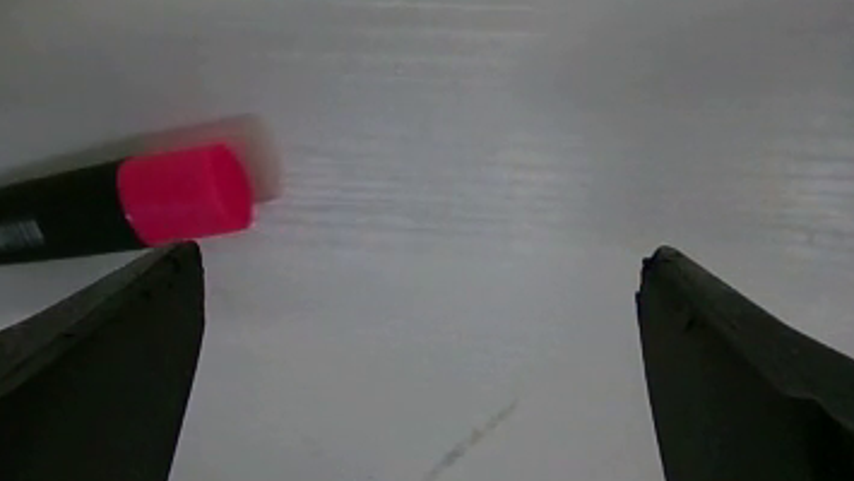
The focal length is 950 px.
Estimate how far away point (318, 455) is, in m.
0.303
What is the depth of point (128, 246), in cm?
27.4
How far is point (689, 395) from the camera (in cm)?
11.6
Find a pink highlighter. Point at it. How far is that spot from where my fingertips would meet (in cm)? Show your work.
Where the fingertips would meet: pixel (417, 266), depth ≈ 14.9 cm
Pink highlighter: pixel (188, 193), depth ≈ 25.8 cm
Ahead = object depth - fingertip depth = 25.8 - 14.9 = 10.9 cm
Right of the fingertips ≈ -6.7 cm
Down from the fingertips ≈ -0.6 cm
Distance = √(ahead² + right² + down²) = √(10.9² + (-6.7)² + (-0.6)²) = 12.8 cm
